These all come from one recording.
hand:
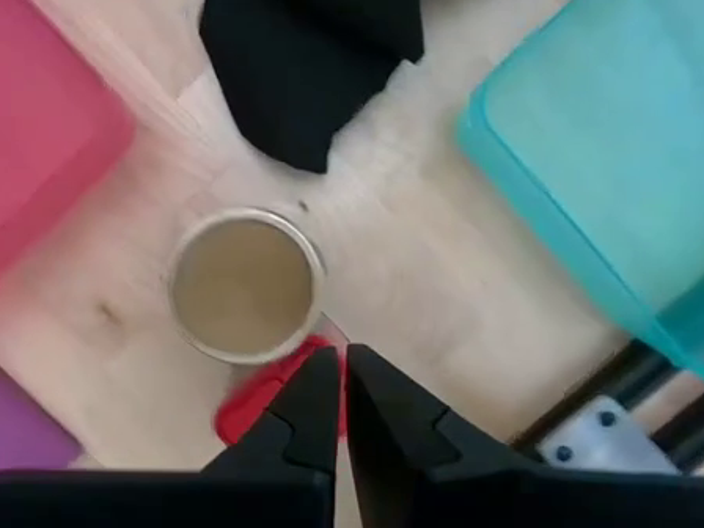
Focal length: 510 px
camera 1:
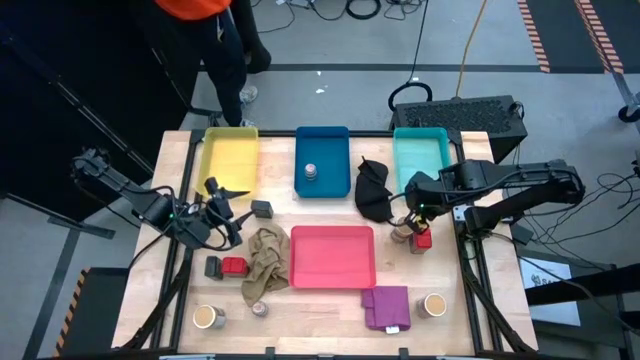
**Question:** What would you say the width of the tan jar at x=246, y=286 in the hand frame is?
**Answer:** 0.055 m

